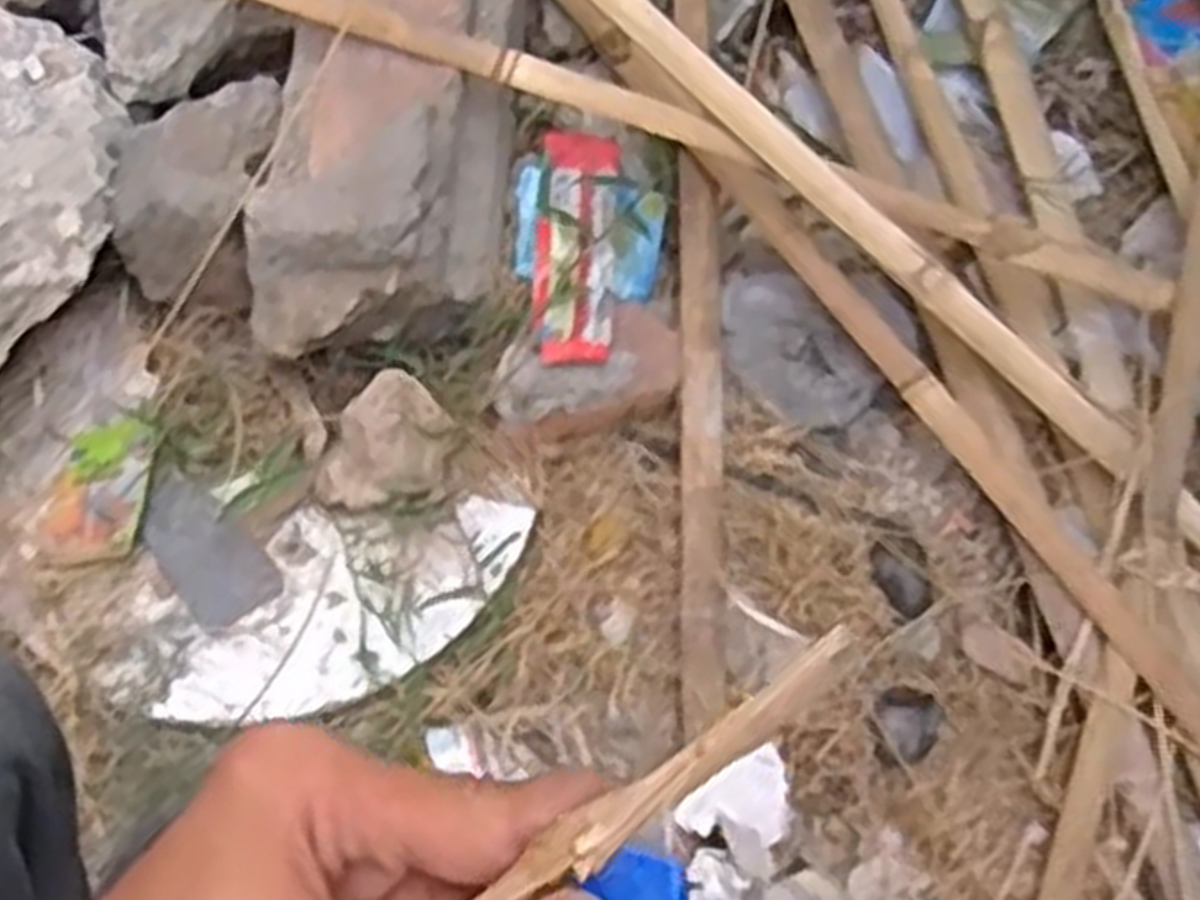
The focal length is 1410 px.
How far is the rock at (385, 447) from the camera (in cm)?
92.9
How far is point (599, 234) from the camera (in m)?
0.991
